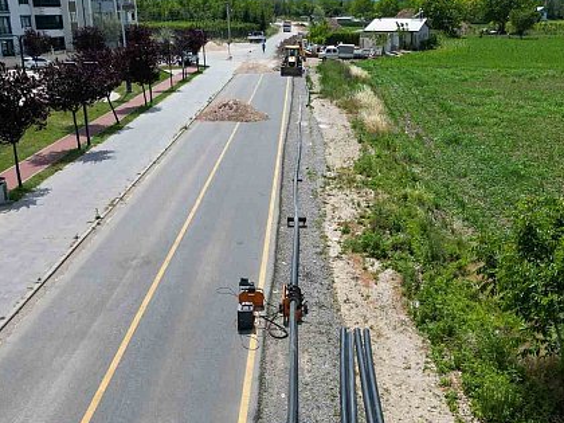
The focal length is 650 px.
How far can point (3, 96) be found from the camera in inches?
942

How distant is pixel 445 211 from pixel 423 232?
9.61 ft

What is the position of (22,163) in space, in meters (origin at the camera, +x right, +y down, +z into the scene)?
(-11.44, -2.14, 28.98)

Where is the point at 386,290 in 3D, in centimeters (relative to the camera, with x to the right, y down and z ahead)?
(259, 197, 1597)

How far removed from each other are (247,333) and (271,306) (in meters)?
1.27

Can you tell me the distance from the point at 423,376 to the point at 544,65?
59.0 metres

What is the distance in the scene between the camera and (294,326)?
42.4 feet

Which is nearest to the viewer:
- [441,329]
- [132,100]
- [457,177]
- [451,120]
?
[441,329]

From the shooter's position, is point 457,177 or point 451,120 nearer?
point 457,177

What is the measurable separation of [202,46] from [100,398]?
57.0 meters

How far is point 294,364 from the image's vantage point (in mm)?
11687

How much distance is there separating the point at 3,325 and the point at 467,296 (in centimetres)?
1064

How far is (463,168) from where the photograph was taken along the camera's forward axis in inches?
1031

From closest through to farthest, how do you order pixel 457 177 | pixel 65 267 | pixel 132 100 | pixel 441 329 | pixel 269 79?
1. pixel 441 329
2. pixel 65 267
3. pixel 457 177
4. pixel 132 100
5. pixel 269 79

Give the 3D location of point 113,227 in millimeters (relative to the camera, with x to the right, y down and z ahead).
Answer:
(-5328, 504, 20748)

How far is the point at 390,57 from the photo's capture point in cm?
7633

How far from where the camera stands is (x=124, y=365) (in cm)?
1307

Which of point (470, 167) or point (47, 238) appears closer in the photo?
point (47, 238)

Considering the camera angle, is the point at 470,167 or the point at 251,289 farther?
the point at 470,167

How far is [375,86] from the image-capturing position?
49910 millimetres

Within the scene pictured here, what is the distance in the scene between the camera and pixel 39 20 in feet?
235

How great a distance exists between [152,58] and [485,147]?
74.9 feet

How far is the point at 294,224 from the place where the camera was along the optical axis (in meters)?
19.3
